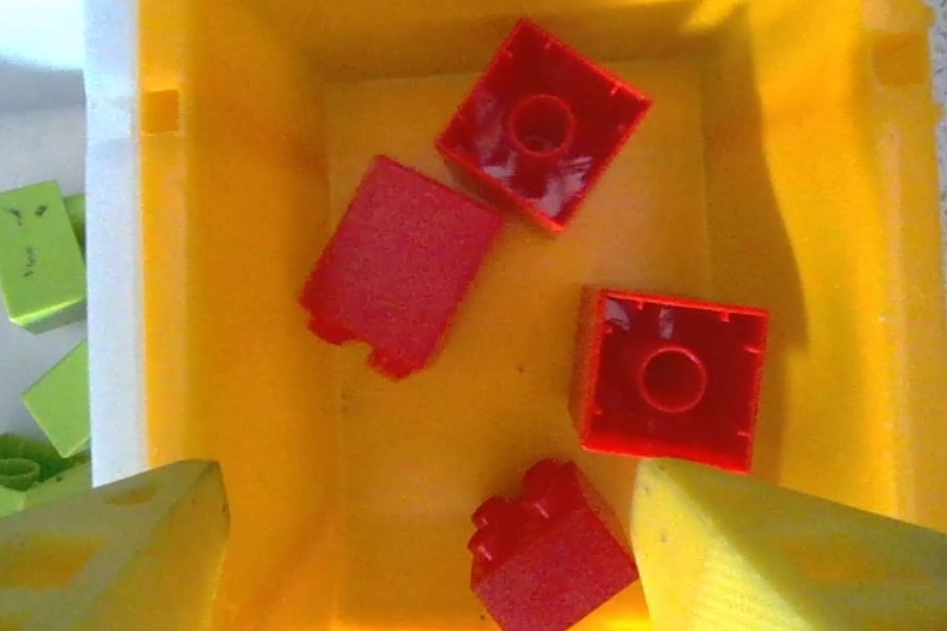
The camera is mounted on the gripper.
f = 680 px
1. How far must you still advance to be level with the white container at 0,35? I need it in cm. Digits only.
8
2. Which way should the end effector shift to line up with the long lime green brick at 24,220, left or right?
left
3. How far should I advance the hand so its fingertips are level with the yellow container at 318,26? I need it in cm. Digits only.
8
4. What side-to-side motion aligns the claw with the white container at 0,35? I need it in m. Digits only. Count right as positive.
-0.09
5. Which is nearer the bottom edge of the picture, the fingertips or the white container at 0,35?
the fingertips
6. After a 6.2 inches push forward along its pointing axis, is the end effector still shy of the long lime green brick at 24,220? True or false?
false
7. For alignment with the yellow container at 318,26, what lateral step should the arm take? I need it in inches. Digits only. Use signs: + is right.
-1
